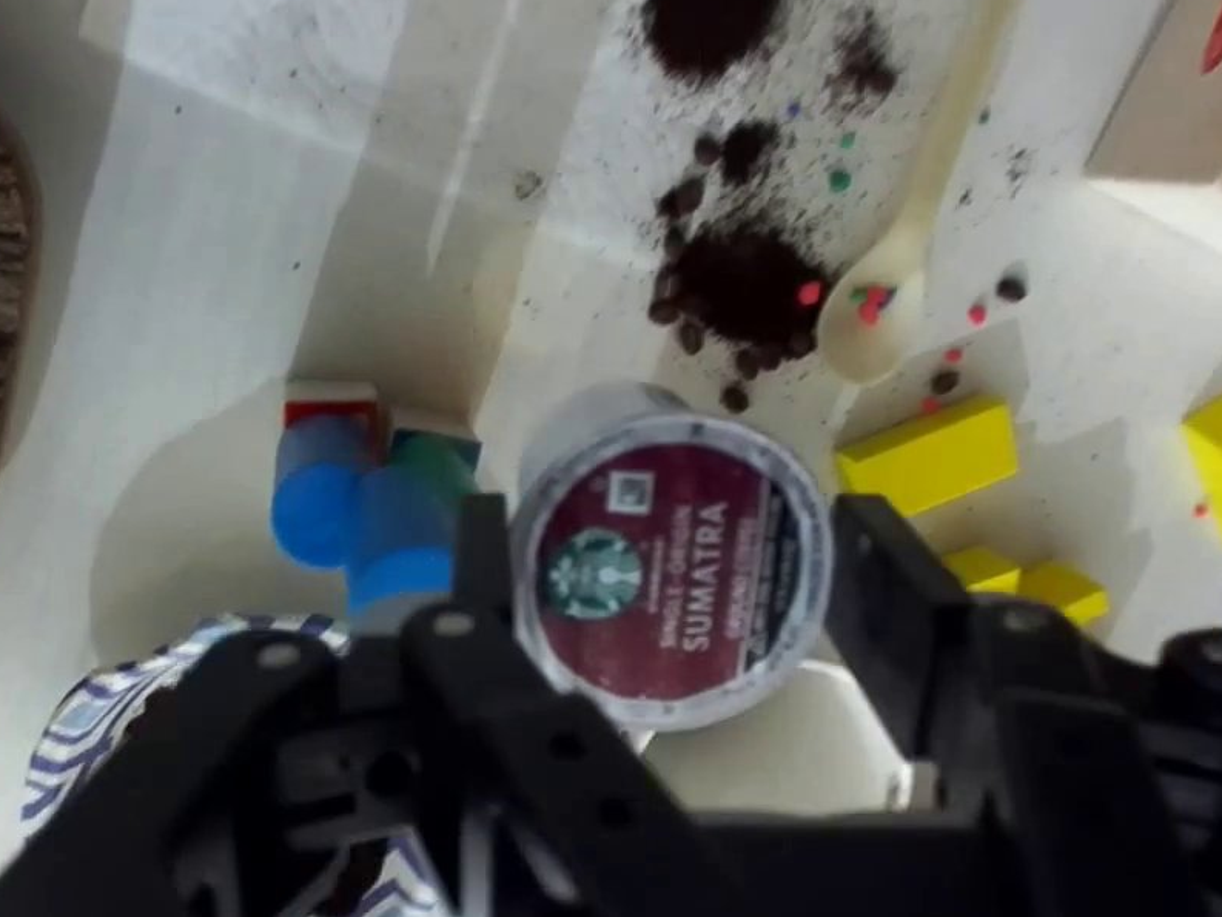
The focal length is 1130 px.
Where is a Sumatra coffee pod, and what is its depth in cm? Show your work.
Location: (671, 527)
Endpoints: (519, 502), (817, 636)
Span in the image = sqrt((817 - 519)^2 + (636 - 502)^2) = 327 px
True span: about 5.0 cm
Distance = focal length * true span / span in the image = 1130 * 5.0 / 327 = 17.3 cm
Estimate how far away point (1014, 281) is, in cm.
40.3
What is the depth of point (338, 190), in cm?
36.3
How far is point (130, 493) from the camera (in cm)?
38.4
